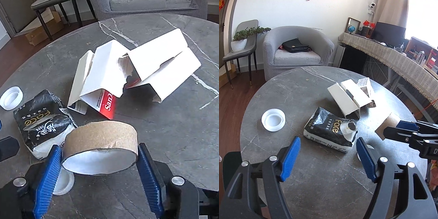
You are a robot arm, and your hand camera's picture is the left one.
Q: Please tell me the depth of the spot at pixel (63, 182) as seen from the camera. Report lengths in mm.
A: Estimated at 152 millimeters.
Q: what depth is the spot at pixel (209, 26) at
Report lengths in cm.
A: That's 25.7 centimeters.
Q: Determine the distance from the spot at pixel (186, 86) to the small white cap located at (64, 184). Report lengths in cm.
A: Somewhere around 16.5 centimeters.
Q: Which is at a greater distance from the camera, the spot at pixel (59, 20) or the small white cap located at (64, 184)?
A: I'd go with the spot at pixel (59, 20).
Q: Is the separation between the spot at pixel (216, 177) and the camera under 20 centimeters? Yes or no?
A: Yes.
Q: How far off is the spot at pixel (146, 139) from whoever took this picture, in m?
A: About 0.163 meters.
